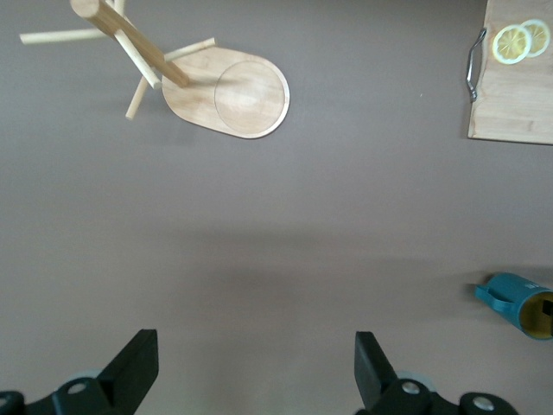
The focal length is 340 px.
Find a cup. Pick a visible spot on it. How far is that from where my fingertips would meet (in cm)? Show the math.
Where the fingertips would meet: at (258, 337), depth: about 16.4 cm
Cup: at (518, 303), depth: about 51.8 cm
Forward = object depth - fingertip depth = 51.8 - 16.4 = 35.4 cm
Right of the fingertips: about 38.3 cm
Down from the fingertips: about 8.3 cm
Total distance = sqrt(forward^2 + right^2 + down^2) = sqrt(35.4^2 + 38.3^2 + 8.3^2) = 52.8 cm
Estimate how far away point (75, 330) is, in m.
0.645
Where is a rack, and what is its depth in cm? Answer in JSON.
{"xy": [229, 96], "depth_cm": 57.0}
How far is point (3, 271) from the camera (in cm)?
62.7
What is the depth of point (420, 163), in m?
0.592
